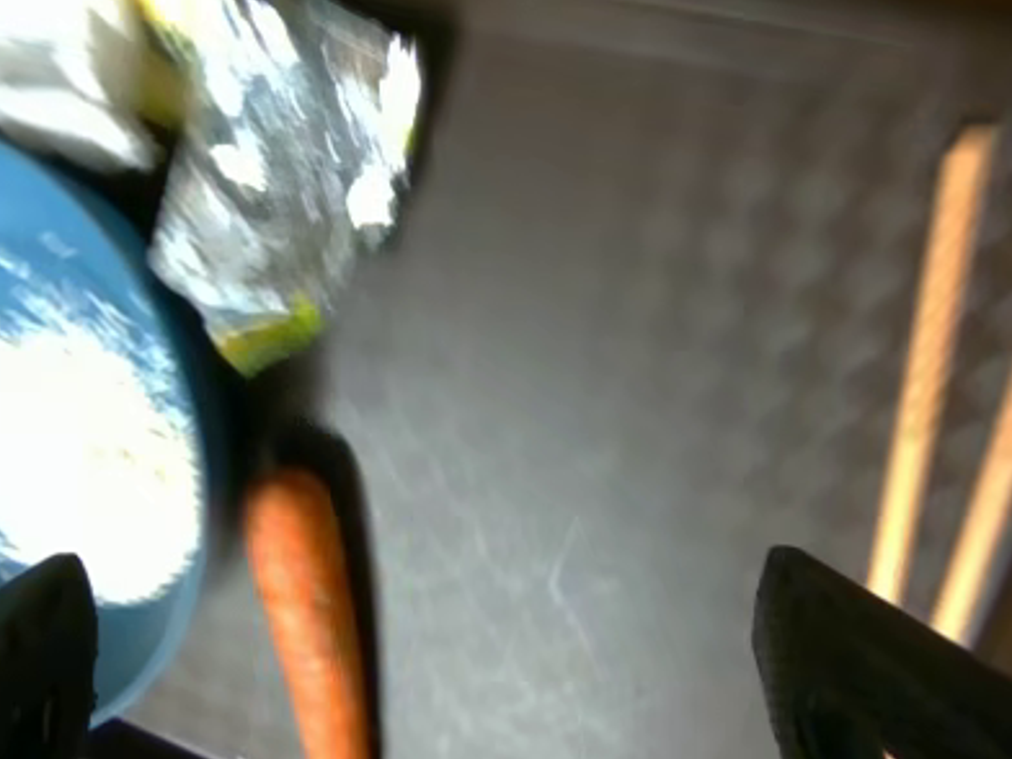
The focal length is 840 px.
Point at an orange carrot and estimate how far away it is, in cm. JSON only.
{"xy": [295, 551], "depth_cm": 25.0}
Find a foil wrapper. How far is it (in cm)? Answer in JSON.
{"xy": [290, 166], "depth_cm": 23.1}
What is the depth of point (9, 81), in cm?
23.6
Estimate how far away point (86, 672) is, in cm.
9.3
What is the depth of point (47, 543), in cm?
30.5
